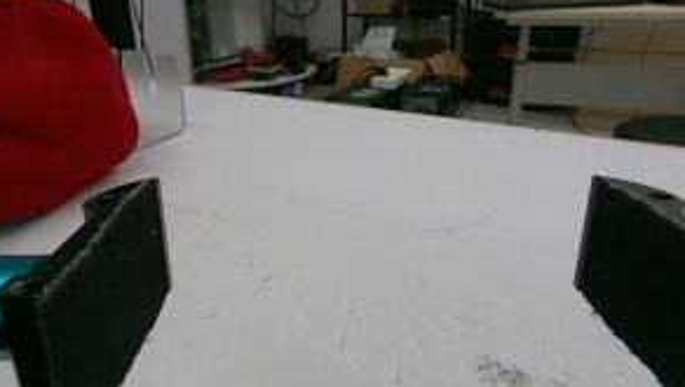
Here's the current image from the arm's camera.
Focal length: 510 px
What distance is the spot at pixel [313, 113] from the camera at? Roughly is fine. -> That's 48 centimetres.
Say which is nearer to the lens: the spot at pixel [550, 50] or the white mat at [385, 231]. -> The white mat at [385, 231] is nearer the lens.
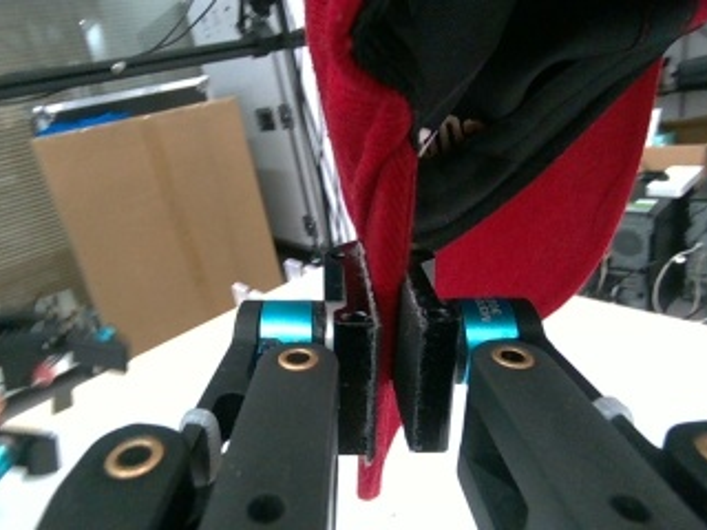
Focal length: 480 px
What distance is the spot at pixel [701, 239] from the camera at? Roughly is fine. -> That's 150 centimetres.
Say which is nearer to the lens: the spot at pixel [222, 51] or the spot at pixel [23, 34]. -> The spot at pixel [222, 51] is nearer the lens.
